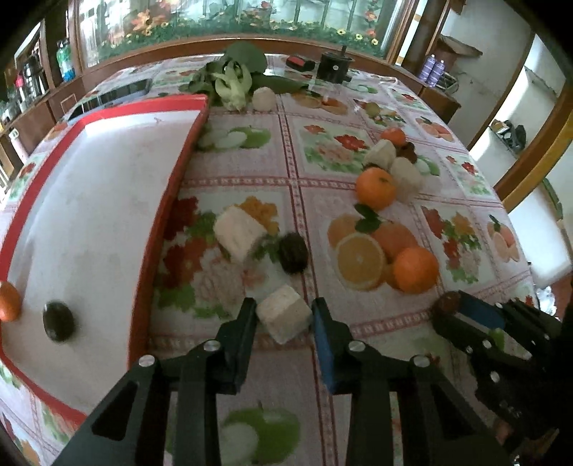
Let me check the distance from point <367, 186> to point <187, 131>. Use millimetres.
The distance is about 189mm.

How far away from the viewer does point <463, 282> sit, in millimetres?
Close to 163mm.

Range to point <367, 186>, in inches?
The depth is 6.5in.

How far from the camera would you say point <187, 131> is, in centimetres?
19.6cm or so.

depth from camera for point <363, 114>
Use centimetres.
It's roughly 28.2cm from the lens.

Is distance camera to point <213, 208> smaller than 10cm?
No

